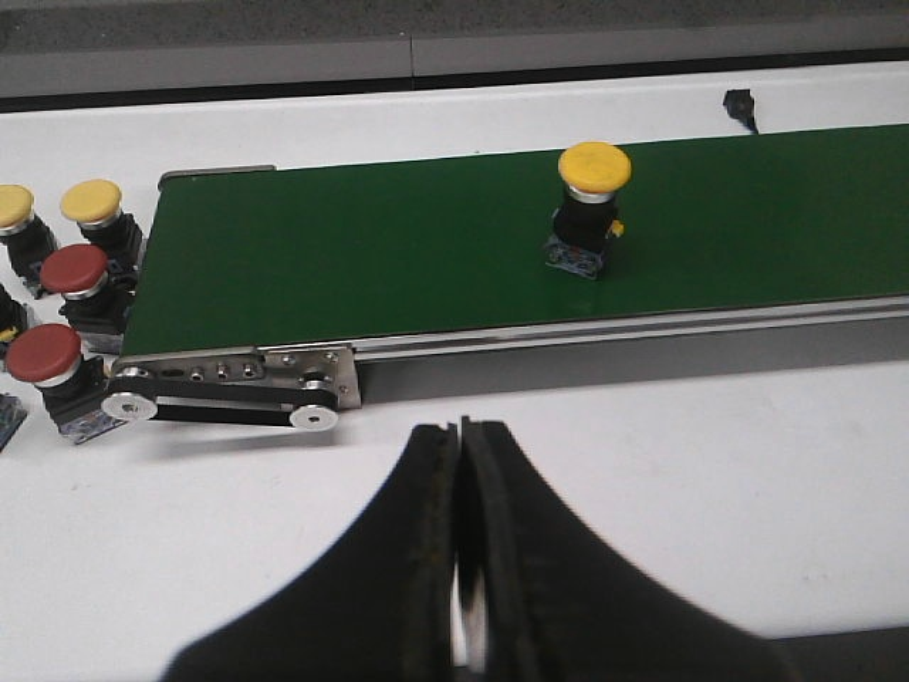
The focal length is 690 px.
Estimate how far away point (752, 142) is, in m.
0.486
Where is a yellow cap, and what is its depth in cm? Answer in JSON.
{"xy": [591, 166], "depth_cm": 36.7}
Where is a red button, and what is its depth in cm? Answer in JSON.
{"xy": [46, 351], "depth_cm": 38.1}
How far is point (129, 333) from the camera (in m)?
0.395
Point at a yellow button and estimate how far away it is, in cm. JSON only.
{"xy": [17, 202], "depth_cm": 45.6}
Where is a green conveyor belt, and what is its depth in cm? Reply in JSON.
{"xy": [415, 247], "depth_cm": 43.4}
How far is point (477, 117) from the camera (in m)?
0.623
